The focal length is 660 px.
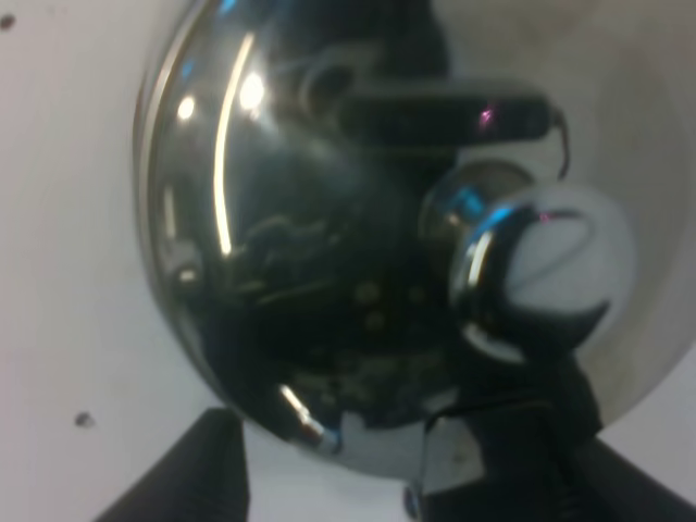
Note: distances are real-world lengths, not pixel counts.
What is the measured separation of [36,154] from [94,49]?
1.15 inches

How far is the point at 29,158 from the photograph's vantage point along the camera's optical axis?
0.162 m

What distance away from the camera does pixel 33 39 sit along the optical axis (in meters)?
0.160

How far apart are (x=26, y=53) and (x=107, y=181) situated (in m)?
0.034

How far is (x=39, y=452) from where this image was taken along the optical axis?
0.177 m

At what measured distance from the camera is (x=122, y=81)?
16.5cm

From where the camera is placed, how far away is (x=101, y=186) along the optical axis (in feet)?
0.553

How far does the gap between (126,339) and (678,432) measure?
0.172m

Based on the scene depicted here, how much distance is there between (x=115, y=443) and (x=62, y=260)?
52 mm

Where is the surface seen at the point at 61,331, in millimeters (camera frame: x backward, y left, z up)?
(-170, 74, -18)

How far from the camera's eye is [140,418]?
0.592 feet

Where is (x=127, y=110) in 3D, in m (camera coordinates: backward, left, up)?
(-0.166, 0.056, 0.038)

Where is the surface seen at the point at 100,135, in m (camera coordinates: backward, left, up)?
(-0.166, 0.062, 0.032)

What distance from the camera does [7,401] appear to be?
0.561 ft

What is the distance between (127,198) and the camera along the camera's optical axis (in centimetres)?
17.0

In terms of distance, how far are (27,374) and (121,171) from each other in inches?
2.25

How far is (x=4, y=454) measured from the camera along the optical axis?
175mm

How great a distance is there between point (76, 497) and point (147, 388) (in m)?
0.035
